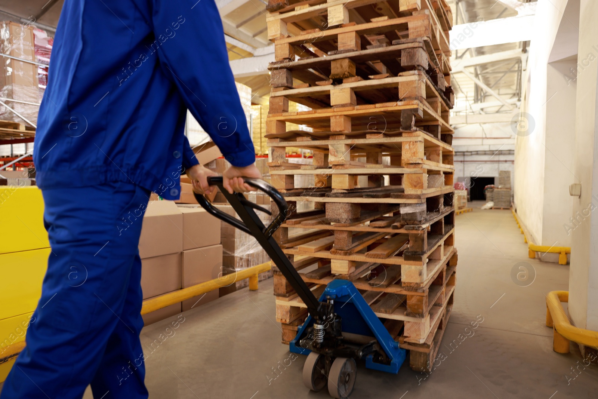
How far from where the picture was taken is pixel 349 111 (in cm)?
247

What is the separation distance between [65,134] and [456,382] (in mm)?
2523

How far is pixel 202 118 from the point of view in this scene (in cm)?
131

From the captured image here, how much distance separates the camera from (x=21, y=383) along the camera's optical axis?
43.4 inches

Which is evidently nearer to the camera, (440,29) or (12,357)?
(12,357)

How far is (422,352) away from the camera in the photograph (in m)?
2.44

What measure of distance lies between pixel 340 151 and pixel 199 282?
7.08 feet

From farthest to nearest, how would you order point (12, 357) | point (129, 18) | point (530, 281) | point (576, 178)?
point (530, 281) → point (576, 178) → point (12, 357) → point (129, 18)

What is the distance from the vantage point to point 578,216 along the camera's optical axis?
284 centimetres

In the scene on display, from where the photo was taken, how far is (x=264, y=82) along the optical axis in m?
15.6

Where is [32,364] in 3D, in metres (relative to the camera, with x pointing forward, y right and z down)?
(1.11, -0.78, 0.48)

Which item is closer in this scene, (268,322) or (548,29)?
(268,322)

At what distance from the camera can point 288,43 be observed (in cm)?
271

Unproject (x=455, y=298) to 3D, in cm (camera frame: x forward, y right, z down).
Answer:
(418, 173, 109)

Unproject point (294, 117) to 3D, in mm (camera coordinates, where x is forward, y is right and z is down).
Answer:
(2670, -33, -578)

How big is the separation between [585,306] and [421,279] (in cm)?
130

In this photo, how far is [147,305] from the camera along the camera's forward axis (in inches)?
121

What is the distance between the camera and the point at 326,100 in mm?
3295

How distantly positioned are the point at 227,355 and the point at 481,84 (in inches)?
564

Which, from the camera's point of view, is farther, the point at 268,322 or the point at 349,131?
the point at 268,322

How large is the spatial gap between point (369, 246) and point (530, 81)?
7.51 m

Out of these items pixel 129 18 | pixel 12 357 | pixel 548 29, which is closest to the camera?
pixel 129 18

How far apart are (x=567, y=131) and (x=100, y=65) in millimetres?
6684
